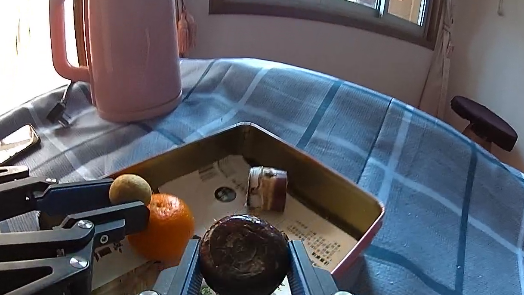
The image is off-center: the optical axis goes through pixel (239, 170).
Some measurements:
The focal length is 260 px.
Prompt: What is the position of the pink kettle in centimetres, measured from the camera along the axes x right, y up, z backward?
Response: [-14.3, 17.9, -28.0]

